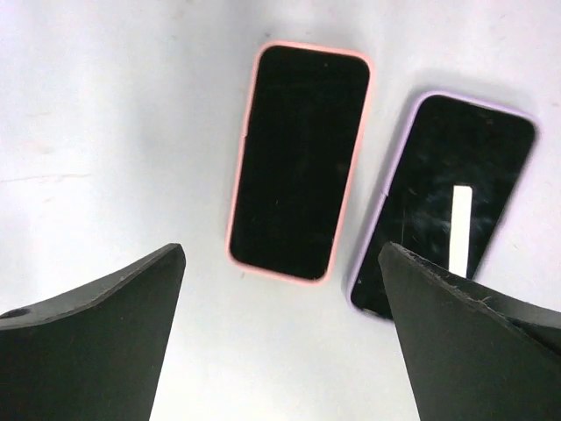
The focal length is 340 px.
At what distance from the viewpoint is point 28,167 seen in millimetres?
264

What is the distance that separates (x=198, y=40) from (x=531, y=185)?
0.745ft

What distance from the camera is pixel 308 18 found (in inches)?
8.42

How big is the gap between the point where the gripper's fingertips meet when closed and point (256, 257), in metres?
0.10

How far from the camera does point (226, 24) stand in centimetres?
22.3

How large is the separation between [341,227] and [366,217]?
18 millimetres

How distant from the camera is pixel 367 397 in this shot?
0.25 metres

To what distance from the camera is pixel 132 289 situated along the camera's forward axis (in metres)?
0.10

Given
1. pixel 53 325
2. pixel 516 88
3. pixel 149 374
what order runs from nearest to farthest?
pixel 53 325
pixel 149 374
pixel 516 88

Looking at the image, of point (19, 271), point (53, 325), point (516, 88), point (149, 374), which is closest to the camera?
point (53, 325)

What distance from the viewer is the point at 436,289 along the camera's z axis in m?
0.10

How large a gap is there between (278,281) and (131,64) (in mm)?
180

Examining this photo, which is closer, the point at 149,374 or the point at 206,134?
the point at 149,374

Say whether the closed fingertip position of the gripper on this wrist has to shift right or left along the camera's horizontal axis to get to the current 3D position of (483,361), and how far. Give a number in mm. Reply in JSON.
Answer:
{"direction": "right", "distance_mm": 45}

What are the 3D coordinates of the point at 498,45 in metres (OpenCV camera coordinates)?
(0.123, -0.091, 0.199)

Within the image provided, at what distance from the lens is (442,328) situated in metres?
0.09

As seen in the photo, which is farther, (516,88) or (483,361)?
(516,88)

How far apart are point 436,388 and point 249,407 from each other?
21.3cm

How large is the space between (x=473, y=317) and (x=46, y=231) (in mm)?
300

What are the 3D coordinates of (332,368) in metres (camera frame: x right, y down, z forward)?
(0.036, 0.120, 0.251)

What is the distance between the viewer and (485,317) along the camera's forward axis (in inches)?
2.92

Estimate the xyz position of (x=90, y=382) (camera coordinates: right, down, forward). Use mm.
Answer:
(-45, 42, 80)

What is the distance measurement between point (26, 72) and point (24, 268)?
15.3 cm

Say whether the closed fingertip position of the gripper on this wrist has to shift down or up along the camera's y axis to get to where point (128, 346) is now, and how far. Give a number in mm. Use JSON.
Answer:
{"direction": "down", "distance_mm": 24}

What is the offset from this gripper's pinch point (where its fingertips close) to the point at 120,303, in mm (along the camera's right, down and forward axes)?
(-43, 10, -56)

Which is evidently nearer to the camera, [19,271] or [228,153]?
[228,153]

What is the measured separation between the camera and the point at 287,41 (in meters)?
0.22
